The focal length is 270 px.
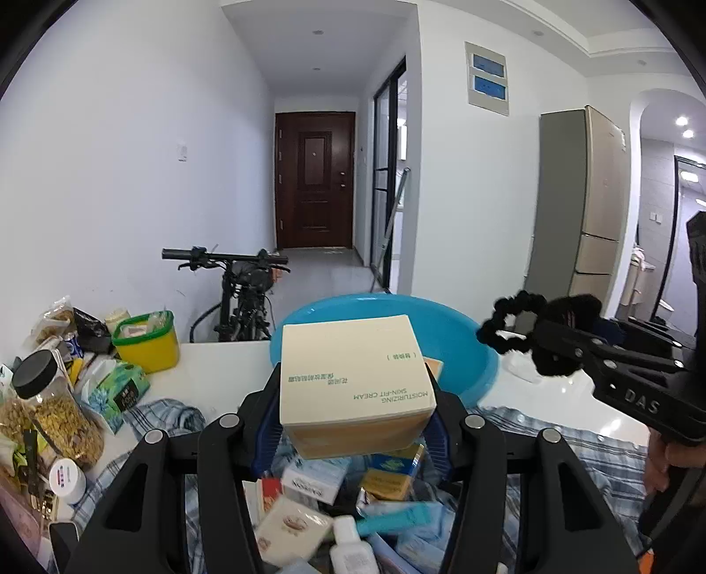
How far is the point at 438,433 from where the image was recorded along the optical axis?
73mm

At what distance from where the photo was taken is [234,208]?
1930 mm

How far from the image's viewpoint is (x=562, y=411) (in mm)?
334

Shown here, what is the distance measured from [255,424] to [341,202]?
4.11 m

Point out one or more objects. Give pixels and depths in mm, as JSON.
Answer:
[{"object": "cream-coloured skincare box", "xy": [355, 389], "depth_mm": 81}]

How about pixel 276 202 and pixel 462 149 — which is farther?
pixel 276 202

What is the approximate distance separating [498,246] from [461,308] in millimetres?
507

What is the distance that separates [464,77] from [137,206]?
1.82 metres

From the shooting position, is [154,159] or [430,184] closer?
[154,159]

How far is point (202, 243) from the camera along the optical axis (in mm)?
1359

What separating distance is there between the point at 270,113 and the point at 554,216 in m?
3.42

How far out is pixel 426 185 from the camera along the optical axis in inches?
55.99

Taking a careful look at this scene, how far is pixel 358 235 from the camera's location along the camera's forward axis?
12.659ft

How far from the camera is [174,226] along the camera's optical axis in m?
1.02

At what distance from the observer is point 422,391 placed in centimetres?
8.2

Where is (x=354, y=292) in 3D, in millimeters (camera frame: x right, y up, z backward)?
(24, 60, -2703)

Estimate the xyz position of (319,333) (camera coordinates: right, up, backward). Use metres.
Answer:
(-0.012, -0.013, -0.097)

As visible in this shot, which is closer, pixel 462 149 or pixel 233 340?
pixel 233 340
